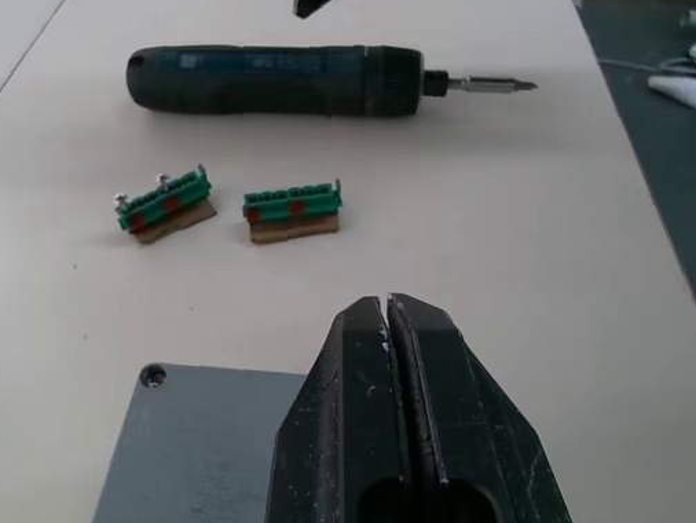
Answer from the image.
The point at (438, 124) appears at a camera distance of 321 mm.
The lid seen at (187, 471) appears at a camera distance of 140 mm.
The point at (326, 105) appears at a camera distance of 297 mm.
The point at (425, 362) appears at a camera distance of 70 mm.
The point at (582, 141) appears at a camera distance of 315 mm.
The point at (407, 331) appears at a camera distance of 77 mm.
